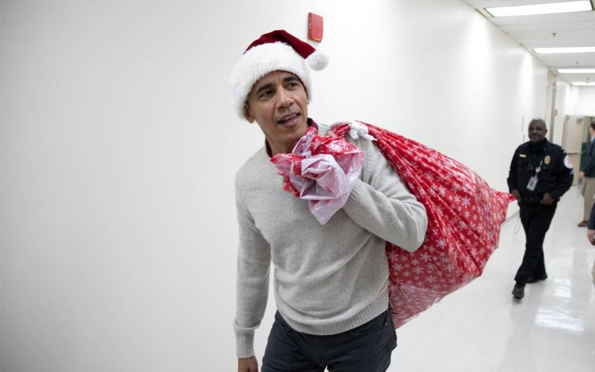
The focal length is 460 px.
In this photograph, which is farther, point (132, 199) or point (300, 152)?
point (132, 199)

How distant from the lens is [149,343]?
73.4 inches

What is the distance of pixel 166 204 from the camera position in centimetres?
188

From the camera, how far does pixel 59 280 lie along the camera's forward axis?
1.59 metres

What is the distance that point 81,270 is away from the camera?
1626 millimetres

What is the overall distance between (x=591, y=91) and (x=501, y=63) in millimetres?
10279

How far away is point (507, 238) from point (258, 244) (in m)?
5.28

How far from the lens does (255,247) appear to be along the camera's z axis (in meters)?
1.36

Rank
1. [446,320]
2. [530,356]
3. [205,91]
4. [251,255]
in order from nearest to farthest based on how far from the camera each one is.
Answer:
[251,255] → [205,91] → [530,356] → [446,320]

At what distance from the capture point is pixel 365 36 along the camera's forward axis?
3.08 meters

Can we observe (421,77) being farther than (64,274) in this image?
Yes

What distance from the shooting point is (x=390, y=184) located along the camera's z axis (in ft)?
3.77

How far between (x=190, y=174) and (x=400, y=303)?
1.05m

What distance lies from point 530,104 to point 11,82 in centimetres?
885

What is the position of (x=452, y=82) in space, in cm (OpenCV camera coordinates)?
(158, -105, 470)

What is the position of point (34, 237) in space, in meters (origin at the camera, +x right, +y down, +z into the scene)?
(-0.88, 0.17, 1.54)

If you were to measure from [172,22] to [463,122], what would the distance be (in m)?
4.06

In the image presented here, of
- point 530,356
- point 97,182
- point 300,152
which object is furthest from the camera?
point 530,356

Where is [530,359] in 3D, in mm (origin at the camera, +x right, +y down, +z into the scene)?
(1367, 1015, 2699)

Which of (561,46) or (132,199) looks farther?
(561,46)

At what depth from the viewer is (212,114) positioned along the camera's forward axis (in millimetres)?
2031

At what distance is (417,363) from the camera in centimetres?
266

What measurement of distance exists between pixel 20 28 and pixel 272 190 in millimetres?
998
